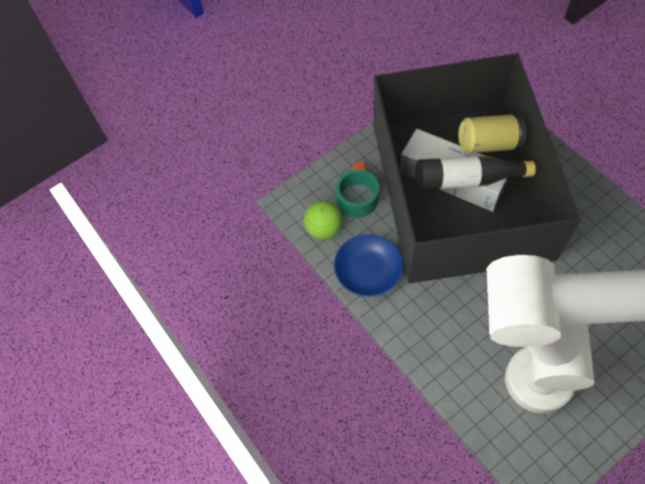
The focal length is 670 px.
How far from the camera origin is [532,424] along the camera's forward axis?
121.8cm

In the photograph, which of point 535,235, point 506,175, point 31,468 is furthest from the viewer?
point 31,468

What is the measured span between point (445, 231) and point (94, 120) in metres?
1.673

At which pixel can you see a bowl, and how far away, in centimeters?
(368, 265), 137.6 centimeters

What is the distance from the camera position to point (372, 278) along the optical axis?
136.1 centimetres

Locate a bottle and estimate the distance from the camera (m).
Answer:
[467,172], 1.309 m

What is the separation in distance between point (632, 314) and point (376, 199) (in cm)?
61.0

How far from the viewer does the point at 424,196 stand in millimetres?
1444

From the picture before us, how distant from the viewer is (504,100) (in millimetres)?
1520

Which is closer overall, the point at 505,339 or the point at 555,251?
the point at 505,339

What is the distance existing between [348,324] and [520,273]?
1395mm

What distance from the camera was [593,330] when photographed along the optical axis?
1.292 metres

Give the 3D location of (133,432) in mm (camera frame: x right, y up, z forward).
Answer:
(-606, -613, 2136)

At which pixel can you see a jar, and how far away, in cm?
[492, 133], 135.4 cm

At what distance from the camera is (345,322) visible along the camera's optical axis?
7.447 feet

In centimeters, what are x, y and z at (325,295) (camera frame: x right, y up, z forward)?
(1.1, -18.4, 231.9)

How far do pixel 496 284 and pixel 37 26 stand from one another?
1815 millimetres

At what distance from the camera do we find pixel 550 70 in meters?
2.711

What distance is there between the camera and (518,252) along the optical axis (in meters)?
1.296

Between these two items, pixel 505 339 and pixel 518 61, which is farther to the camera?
pixel 518 61
